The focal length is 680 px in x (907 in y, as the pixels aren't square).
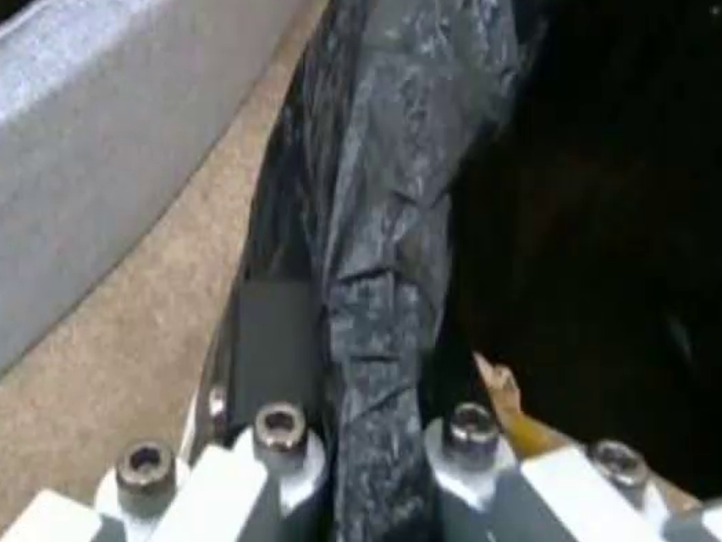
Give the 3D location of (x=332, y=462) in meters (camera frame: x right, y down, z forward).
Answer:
(-0.004, 0.020, 0.094)

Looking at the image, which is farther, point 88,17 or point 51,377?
point 51,377

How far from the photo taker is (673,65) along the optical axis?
8.11 inches

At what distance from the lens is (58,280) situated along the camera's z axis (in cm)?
47.1

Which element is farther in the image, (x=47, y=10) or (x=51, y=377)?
(x=51, y=377)

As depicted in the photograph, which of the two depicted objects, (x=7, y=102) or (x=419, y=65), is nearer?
(x=419, y=65)

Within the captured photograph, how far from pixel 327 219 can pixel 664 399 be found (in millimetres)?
194

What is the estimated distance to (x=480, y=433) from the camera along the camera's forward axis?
9.8 centimetres

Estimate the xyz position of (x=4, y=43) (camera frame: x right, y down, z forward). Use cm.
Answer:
(-21.2, -10.2, 37.4)

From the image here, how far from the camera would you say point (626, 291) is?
249 millimetres

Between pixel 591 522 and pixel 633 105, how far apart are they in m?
0.155

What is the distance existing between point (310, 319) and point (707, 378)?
7.68 inches

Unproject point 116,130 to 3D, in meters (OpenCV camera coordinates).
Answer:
(-0.172, -0.074, 0.453)

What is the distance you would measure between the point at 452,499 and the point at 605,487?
0.064 ft

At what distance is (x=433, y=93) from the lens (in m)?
0.110

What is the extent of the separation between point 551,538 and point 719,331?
191 millimetres

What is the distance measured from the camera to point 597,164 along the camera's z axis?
0.739 feet

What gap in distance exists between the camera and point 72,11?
0.405m

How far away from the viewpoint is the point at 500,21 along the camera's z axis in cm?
11.6

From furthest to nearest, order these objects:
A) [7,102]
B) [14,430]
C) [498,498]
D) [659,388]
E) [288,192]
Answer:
[14,430], [7,102], [659,388], [288,192], [498,498]

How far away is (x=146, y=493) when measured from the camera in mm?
85

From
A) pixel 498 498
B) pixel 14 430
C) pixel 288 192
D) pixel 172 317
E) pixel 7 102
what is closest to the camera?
pixel 498 498

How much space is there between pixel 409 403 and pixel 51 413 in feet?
1.454
